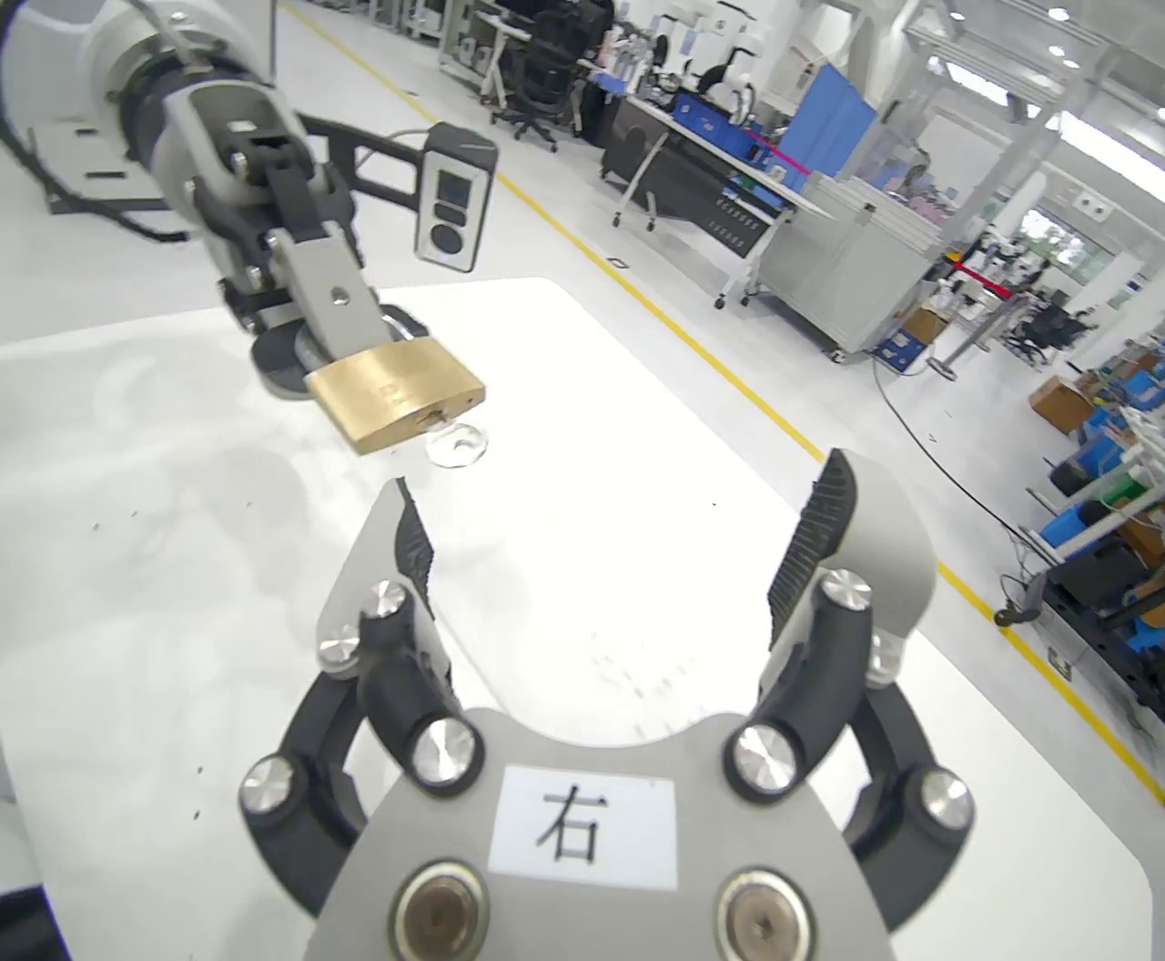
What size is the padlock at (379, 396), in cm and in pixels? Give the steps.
Actual size ~ 4.9 cm
Edges: (329, 417), (462, 364)
Size in pixels = sqrt((462 - 329)**2 + (417 - 364)**2) = 143 px
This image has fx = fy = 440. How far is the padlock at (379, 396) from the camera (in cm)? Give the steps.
Depth = focal length * actual size / size in pixels = 440 * 4.9 / 143 = 15.1 cm
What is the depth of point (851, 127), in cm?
479.6
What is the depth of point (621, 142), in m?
3.220
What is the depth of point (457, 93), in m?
3.690
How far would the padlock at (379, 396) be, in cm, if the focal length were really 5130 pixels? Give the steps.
Depth = focal length * actual size / size in pixels = 5130 * 4.9 / 143 = 175.8 cm
